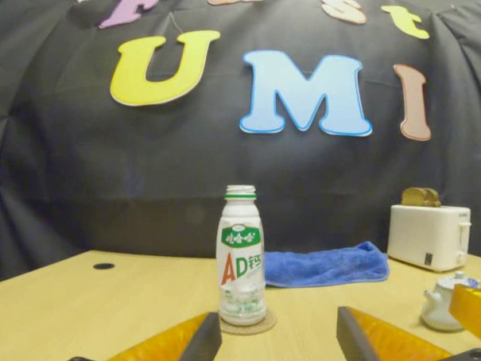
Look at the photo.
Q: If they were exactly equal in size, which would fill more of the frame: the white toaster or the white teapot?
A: The white teapot.
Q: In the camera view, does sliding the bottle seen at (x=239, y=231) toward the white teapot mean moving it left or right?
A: Right.
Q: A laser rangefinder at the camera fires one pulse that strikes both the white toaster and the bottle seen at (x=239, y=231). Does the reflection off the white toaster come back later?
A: Yes.
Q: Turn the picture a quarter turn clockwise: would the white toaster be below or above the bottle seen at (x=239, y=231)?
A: Below.
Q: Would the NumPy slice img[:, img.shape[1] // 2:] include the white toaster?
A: Yes.
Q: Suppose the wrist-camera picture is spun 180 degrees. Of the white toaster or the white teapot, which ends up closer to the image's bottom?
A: The white toaster.
